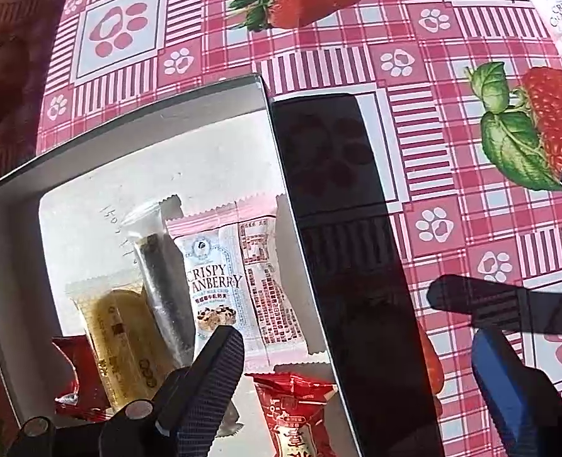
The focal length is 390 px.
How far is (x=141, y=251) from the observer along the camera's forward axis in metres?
0.195

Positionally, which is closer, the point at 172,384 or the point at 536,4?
the point at 172,384

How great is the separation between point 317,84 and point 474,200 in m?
0.105

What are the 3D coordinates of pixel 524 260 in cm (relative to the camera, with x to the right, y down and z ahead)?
(13.0, 1.7, 17.9)

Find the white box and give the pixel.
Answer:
(7,242)

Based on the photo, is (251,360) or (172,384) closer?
(172,384)

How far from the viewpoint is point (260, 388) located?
178 mm

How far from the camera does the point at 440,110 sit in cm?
19.2

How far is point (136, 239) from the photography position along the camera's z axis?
20.7 cm

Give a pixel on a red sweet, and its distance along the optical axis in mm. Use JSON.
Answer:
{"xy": [300, 432], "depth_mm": 163}

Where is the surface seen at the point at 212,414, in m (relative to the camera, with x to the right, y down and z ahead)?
(-0.020, 0.048, 0.092)

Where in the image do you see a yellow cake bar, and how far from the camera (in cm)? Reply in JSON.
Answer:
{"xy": [124, 350], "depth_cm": 18.0}

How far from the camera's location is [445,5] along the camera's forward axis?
0.642 feet

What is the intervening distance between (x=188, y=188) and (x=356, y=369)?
0.130 metres

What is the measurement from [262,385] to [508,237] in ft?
0.490

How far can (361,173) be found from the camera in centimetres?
19.6

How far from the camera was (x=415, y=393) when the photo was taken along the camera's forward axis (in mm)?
183

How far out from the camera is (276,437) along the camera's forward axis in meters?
0.166

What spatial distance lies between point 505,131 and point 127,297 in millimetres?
224
